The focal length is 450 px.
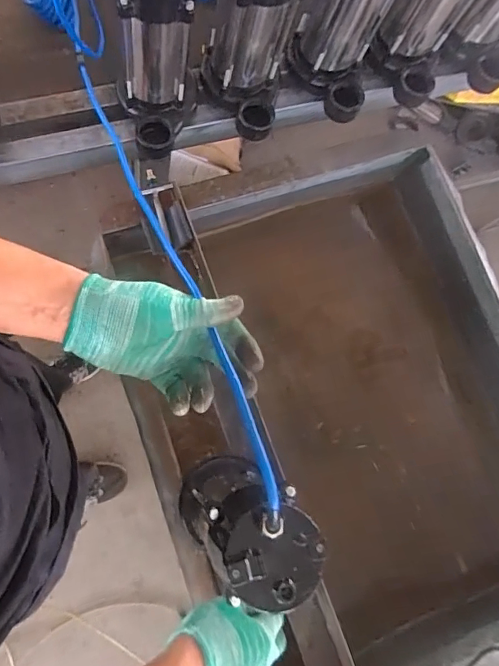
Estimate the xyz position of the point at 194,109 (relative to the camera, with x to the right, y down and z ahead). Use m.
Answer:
(-0.087, -0.337, 0.676)

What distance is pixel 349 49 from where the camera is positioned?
2.286ft

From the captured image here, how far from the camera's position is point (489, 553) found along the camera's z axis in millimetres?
827

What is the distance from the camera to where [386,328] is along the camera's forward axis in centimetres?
87.5

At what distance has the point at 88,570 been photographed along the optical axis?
3.947 ft

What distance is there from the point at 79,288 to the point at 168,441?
1.014 feet

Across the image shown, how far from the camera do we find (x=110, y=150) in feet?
2.189

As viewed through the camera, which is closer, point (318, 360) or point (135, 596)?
point (318, 360)

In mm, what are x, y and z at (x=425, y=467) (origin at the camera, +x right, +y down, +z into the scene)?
(307, 241, 864)

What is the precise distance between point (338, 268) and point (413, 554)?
1.696 feet

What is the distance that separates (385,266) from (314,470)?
0.391 m

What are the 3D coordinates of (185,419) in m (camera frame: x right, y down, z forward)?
(-0.103, 0.136, 0.702)

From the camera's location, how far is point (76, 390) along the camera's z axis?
4.319 ft

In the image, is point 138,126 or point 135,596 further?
point 135,596

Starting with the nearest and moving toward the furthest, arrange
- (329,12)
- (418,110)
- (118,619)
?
(329,12) → (118,619) → (418,110)

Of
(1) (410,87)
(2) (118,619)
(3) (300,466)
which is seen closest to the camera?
(1) (410,87)

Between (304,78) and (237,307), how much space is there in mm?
527

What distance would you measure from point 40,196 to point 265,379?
106.8cm

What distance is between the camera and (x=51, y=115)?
0.651 m

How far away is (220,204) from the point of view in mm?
693

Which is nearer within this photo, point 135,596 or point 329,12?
point 329,12

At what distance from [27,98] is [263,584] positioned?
2.323 feet

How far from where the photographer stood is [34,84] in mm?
648
